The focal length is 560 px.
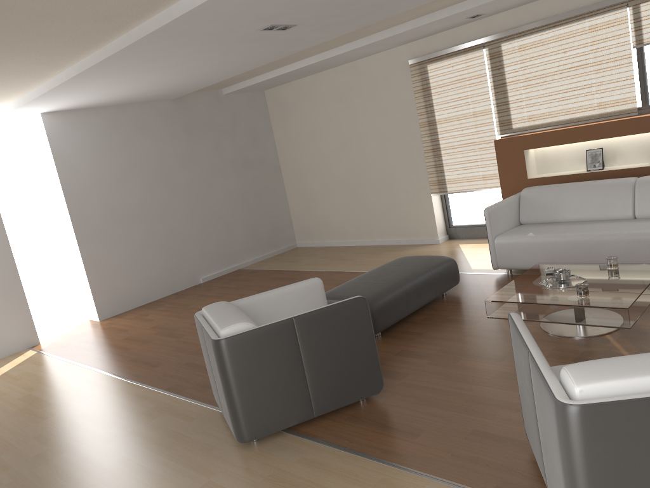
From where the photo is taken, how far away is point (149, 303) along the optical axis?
7.25m

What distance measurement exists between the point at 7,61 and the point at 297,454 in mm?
3496

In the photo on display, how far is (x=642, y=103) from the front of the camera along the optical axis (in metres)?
5.51

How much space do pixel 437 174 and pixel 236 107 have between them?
3236 mm

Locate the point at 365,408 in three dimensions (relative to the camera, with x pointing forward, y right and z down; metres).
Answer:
(3.31, 0.24, 0.97)

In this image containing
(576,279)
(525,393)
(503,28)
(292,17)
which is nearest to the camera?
(525,393)

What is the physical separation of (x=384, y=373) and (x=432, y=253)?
3275mm

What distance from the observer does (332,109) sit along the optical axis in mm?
7895

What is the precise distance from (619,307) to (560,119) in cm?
315

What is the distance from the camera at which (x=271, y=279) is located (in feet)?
23.5

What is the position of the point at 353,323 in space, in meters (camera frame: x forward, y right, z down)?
(3.24, 0.16, 0.46)

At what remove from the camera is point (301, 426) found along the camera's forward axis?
325 centimetres

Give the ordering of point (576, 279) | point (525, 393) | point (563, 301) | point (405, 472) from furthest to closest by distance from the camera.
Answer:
1. point (576, 279)
2. point (563, 301)
3. point (405, 472)
4. point (525, 393)

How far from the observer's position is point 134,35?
398 centimetres

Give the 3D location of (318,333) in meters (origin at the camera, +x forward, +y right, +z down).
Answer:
(3.17, -0.03, 0.50)

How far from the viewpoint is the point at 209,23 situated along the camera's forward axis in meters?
3.92

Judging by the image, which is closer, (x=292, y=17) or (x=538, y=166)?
(x=292, y=17)

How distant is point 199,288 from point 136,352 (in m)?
2.29

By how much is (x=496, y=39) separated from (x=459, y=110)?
865 mm

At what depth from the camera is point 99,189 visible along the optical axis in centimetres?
686

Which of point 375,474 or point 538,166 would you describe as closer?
point 375,474

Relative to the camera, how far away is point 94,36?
3959 mm
